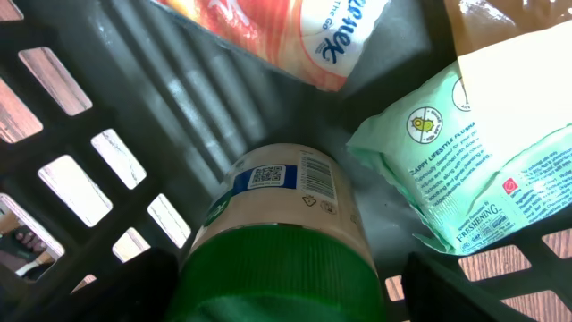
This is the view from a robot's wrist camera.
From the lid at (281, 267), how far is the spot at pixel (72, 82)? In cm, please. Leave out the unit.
11.6
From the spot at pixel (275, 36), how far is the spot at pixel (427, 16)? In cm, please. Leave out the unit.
6.0
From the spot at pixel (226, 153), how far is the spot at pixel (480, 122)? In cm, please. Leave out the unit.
10.6
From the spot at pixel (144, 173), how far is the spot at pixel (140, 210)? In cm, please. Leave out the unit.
1.9
